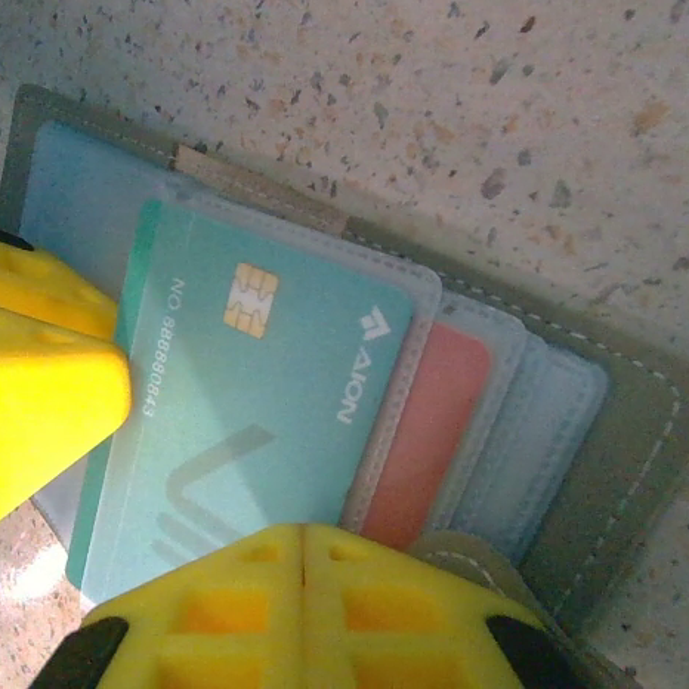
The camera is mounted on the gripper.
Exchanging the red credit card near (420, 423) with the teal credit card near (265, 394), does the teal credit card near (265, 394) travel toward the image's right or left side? right
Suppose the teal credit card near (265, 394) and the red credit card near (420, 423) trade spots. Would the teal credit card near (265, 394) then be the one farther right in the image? yes
